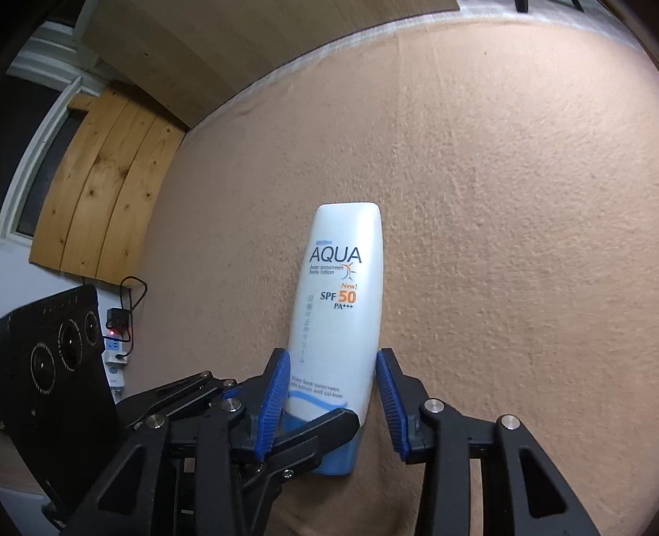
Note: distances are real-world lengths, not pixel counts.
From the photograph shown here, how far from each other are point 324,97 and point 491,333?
24.4cm

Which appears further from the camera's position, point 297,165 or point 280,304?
point 297,165

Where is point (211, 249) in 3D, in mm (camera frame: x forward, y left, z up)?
(253, 123, 20)

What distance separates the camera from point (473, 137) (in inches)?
5.11

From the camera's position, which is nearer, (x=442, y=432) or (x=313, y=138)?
(x=442, y=432)

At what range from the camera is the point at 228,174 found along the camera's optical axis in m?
0.277

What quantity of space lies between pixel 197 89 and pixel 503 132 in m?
0.499

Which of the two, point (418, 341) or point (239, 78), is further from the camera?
point (239, 78)

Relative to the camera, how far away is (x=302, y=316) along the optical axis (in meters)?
0.124

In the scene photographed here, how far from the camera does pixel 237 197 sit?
0.250 metres

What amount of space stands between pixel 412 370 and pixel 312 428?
0.058m

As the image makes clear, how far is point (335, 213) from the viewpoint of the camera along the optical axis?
0.453 feet

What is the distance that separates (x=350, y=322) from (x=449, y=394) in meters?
0.061

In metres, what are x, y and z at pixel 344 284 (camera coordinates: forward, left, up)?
(0.121, -0.007, -0.007)

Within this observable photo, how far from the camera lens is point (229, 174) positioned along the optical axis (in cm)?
27.5

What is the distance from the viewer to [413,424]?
6.7 centimetres

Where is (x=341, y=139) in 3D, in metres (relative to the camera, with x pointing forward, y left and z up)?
(0.189, -0.009, 0.102)

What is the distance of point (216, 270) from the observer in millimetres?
237

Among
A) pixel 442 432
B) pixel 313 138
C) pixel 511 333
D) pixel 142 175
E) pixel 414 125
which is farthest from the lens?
pixel 142 175

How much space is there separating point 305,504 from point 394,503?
67mm

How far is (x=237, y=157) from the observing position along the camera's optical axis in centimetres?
27.9

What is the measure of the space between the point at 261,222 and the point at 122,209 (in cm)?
42.0

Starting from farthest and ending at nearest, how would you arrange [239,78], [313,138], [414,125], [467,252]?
[239,78], [313,138], [414,125], [467,252]
